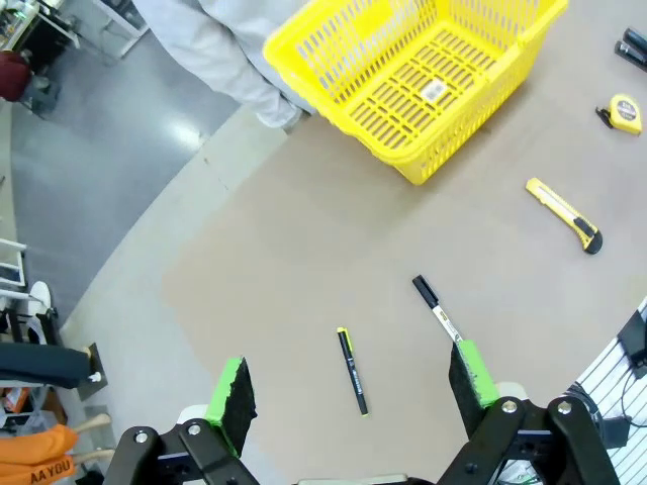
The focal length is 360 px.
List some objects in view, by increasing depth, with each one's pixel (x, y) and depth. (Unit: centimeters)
yellow tape measure: [623, 112]; 41.8 cm
yellow utility knife: [590, 236]; 42.4 cm
black marker with yellow cap: [343, 334]; 52.6 cm
yellow plastic basket: [411, 80]; 55.2 cm

